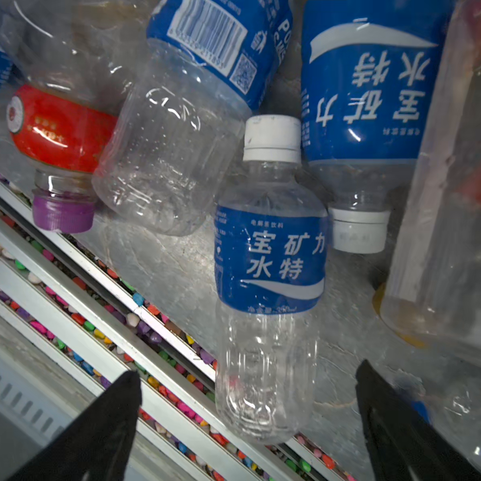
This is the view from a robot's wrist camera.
[request] How big is the gap between the gripper tips and the purple cap at [66, 216]? I need it in cm. Format: JSON
[reply] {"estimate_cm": 13.9}
[request] what's the side-to-side gap from the fingers to the blue-labelled bottle at [371, 51]
I need it in cm. Format: JSON Positive means right.
[reply] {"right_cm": 5.0}
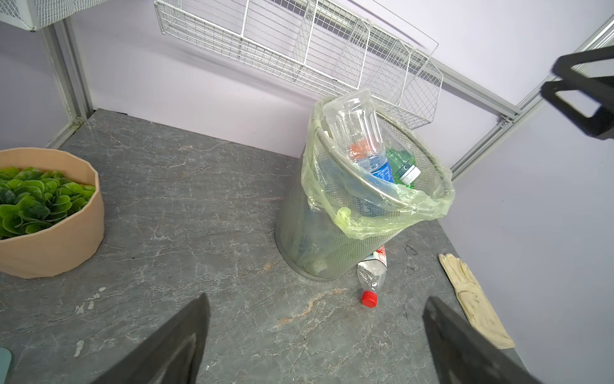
[request] How big is the gap between the gripper tips and the bin at [346, 211]? I need it in cm. Format: JSON
[reply] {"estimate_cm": 21.3}
[request] what's the side-to-side gap from the fingers to the tan plant pot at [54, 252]
I need it in cm. Format: JSON Use signs: + is right.
[reply] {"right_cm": -31.8}
